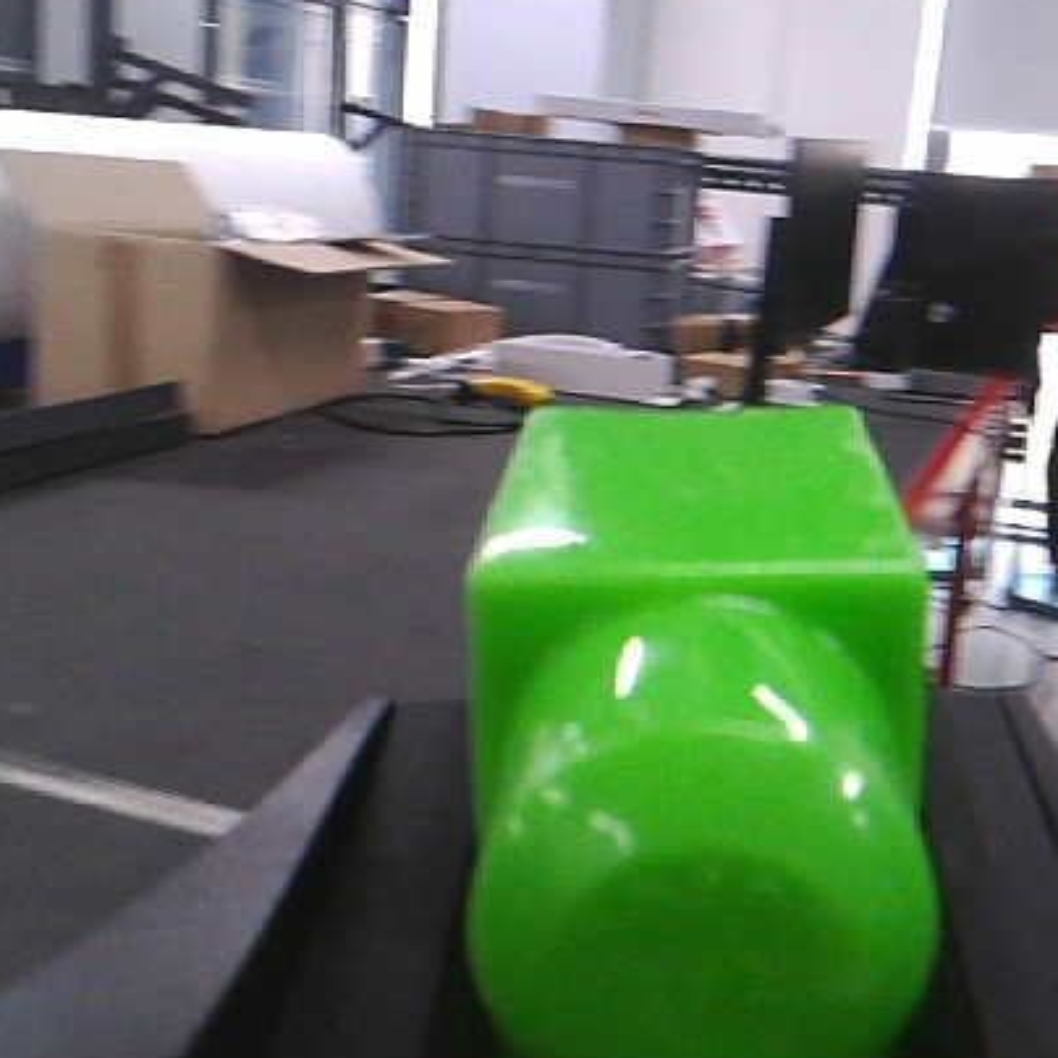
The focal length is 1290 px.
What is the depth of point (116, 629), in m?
1.02
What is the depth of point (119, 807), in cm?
75.7
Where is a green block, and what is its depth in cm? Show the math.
Pixel: (703, 551)
Opposite edges: (475, 751), (925, 751)
Size in the image = 925 − 475 = 450 px
Physical size ≈ 3.2 cm
Distance from the camera = focal length × physical size ÷ size in the image = 1290 × 3.2 ÷ 450 = 9.2 cm
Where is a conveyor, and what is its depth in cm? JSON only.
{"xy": [127, 601], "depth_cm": 106.7}
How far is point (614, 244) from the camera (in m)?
2.60
